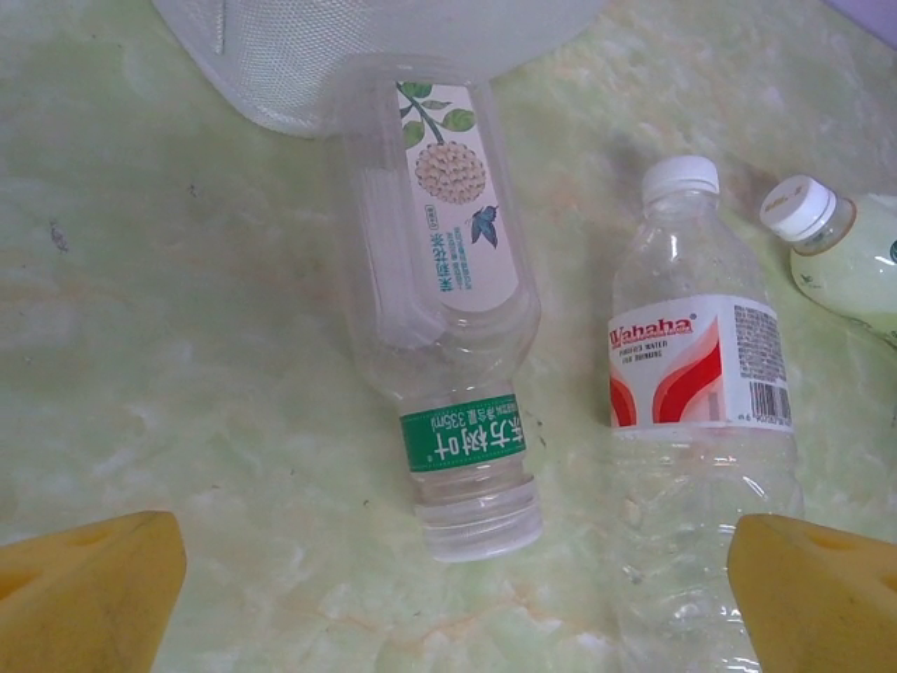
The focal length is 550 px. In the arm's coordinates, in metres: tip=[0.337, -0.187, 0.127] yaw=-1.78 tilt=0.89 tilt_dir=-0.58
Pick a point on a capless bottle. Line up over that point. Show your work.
Capless bottle: pixel (442, 295)
Where the gripper would land: (324, 503)
Gap right in the image: about 0.018 m
Gap up in the image: about 0.061 m
Image right, in the arm's axes = (cos(yaw), sin(yaw)) = (cos(-1.78), sin(-1.78)) = (-0.208, -0.978)
Image up, in the arm's axes = (-sin(yaw), cos(yaw)) = (0.978, -0.208)
Move = gap right * image right + gap up * image up = 0.018 * (-0.208, -0.978) + 0.061 * (0.978, -0.208) = (0.056, -0.030) m
Goal = tip + move = (0.337, -0.187) + (0.056, -0.030) = (0.393, -0.217) m
Length of the move = sqrt(0.056^2 + (-0.030)^2) = 0.064 m
Lined up already (within 0.02 m)? 0.064 >= 0.02, so no
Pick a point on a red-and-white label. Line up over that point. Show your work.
Red-and-white label: pixel (694, 421)
Where the gripper would land: (324, 503)
Gap right in the image: about 0.117 m
Gap up in the image: about 0.031 m
Image right, in the arm's axes = (cos(yaw), sin(yaw)) = (cos(-1.78), sin(-1.78)) = (-0.208, -0.978)
Image up, in the arm's axes = (-sin(yaw), cos(yaw)) = (0.978, -0.208)
Move = gap right * image right + gap up * image up = 0.117 * (-0.208, -0.978) + 0.031 * (0.978, -0.208) = (0.006, -0.121) m
Goal = tip + move = (0.337, -0.187) + (0.006, -0.121) = (0.343, -0.308) m
Length of the move = sqrt(0.006^2 + (-0.121)^2) = 0.121 m
Lined up already (within 0.02 m)? 0.121 >= 0.02, so no
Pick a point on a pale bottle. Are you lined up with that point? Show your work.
Pale bottle: pixel (841, 246)
Where the gripper would land: (324, 503)
Gap right in the image: about 0.240 m
Gap up in the image: about 0.129 m
Image right, in the arm's axes = (cos(yaw), sin(yaw)) = (cos(-1.78), sin(-1.78)) = (-0.208, -0.978)
Image up, in the arm's axes = (-sin(yaw), cos(yaw)) = (0.978, -0.208)
Move = gap right * image right + gap up * image up = 0.240 * (-0.208, -0.978) + 0.129 * (0.978, -0.208) = (0.076, -0.262) m
Goal = tip + move = (0.337, -0.187) + (0.076, -0.262) = (0.413, -0.449) m
Length of the move = sqrt(0.076^2 + (-0.262)^2) = 0.273 m
Lined up (within 0.02 m)? 0.273 >= 0.02, so no
